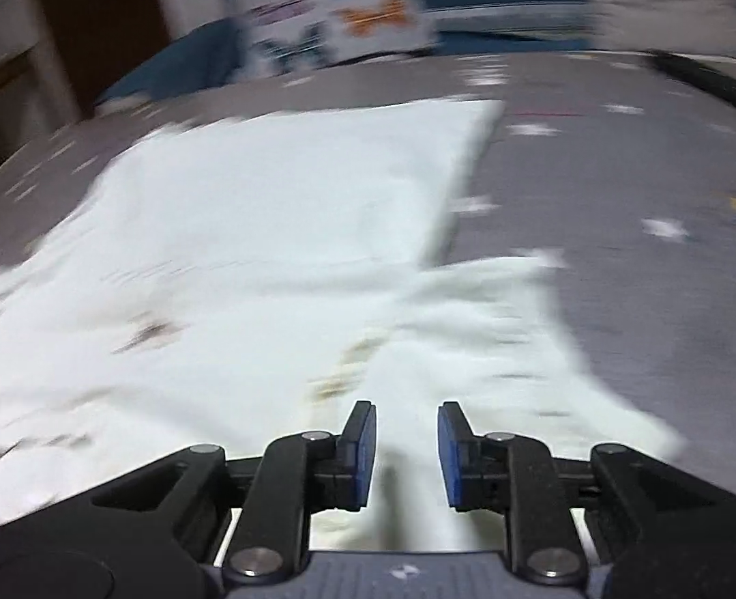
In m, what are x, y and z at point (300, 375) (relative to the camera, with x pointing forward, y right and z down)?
(0.237, -0.032, 0.036)

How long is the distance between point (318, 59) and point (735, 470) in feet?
5.204

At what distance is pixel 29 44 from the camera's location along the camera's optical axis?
208.5 centimetres

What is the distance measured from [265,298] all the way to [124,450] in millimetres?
118

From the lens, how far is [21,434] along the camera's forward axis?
244 mm

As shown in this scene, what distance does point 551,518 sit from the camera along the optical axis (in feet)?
0.206

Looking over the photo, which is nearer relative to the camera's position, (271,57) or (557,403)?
(557,403)

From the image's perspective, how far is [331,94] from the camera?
1.684 ft

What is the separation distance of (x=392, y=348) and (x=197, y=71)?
5.688ft

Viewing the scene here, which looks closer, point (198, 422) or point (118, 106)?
point (198, 422)

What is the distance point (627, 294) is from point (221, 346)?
8.56 inches

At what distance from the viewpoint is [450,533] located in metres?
0.146

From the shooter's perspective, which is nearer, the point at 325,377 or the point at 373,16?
the point at 325,377

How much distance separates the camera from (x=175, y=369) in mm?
262

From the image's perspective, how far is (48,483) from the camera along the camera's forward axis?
21.6 cm

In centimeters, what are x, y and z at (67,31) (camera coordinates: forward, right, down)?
(209.1, -164.3, -141.3)

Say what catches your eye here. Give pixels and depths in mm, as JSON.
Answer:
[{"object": "black remote", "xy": [712, 81], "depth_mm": 386}, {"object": "shirt", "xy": [241, 255], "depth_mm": 328}]

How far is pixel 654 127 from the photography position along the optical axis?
0.355 meters
